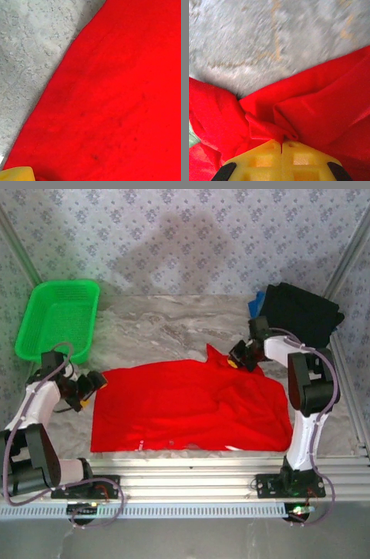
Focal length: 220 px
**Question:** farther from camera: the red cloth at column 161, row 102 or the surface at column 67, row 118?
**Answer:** the red cloth at column 161, row 102

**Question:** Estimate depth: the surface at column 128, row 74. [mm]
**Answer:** 156 millimetres

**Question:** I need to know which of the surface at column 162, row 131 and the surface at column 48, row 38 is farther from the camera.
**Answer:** the surface at column 162, row 131

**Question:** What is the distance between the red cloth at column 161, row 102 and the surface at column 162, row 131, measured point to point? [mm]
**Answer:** 29 millimetres

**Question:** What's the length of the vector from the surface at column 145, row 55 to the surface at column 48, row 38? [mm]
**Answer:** 68 millimetres

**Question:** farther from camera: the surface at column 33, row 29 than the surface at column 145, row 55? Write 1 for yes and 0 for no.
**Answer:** 0

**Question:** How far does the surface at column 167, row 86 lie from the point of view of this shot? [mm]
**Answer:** 173 millimetres

